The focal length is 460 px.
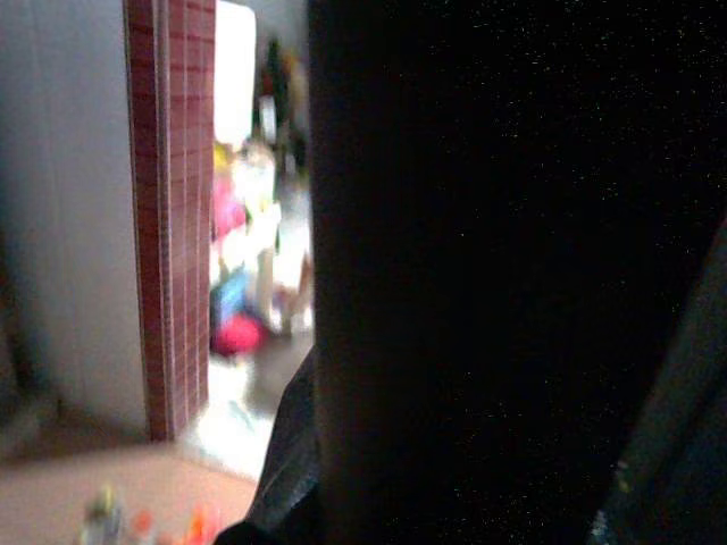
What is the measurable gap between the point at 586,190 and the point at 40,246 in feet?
3.492

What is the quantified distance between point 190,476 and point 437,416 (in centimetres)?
106.1

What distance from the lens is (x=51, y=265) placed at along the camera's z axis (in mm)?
902

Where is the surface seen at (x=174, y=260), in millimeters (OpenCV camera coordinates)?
(-358, -12, 861)

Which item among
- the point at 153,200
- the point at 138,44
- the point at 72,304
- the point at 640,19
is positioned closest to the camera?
the point at 640,19

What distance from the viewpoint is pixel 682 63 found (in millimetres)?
47

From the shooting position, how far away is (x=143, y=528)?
0.850 metres

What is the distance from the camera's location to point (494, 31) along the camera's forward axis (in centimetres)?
4.9

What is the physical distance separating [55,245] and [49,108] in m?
0.261

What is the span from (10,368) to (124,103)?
61.0 centimetres

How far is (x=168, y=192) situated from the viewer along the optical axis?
2.600ft

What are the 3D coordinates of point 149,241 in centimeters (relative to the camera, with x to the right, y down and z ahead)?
(-39.2, -4.7, 83.2)

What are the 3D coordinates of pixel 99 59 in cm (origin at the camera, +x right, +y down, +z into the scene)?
(-41.6, -32.5, 71.7)

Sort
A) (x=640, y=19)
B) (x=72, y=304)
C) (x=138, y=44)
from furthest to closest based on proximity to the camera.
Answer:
(x=72, y=304) > (x=138, y=44) > (x=640, y=19)

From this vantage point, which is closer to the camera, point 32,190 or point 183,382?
point 32,190

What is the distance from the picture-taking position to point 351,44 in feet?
0.171

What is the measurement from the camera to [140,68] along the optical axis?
0.700m

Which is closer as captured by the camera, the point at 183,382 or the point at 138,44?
the point at 138,44

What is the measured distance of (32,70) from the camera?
75.0 cm

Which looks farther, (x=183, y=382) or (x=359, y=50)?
(x=183, y=382)

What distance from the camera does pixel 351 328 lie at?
6.3 centimetres

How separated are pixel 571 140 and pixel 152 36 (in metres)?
0.779

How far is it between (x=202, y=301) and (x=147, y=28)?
54.1 centimetres
